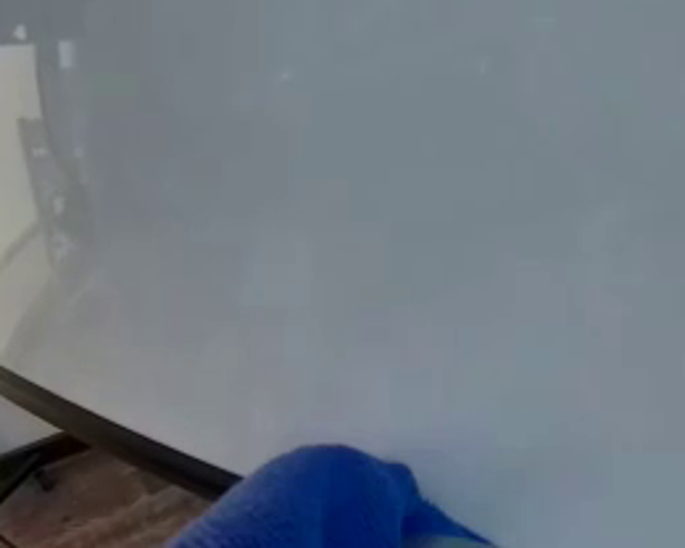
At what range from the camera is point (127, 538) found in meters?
0.75

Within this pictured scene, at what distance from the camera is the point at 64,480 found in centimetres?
83.6

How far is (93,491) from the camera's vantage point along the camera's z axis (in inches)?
32.89

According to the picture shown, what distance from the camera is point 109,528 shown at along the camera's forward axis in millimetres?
760
